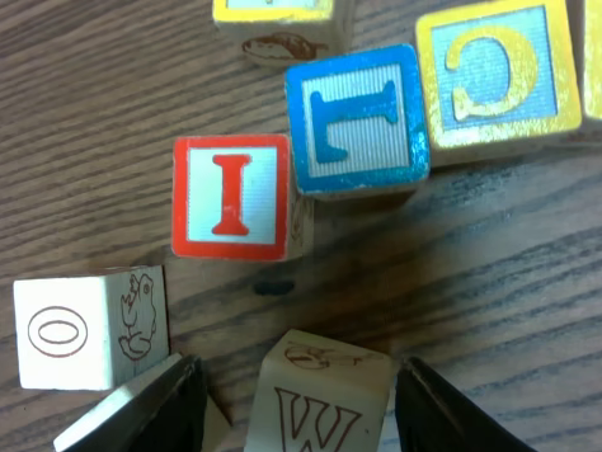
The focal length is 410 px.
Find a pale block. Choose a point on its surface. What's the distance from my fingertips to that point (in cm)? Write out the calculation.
Where the fingertips would meet: pixel (297, 378), depth ~ 9.5 cm
Pale block: pixel (325, 378), depth ~ 9.5 cm
Ahead = object depth - fingertip depth = 9.5 - 9.5 = 0.0 cm
Right of the fingertips ~ 0.6 cm
Down from the fingertips ~ 0.0 cm
Total distance = sqrt(ahead**2 + right**2 + down**2) = sqrt(0.0**2 + 0.6**2 + 0.0**2) = 0.6 cm
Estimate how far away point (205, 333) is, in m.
0.133
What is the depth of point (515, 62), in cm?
8.4
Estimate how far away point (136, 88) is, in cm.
14.0
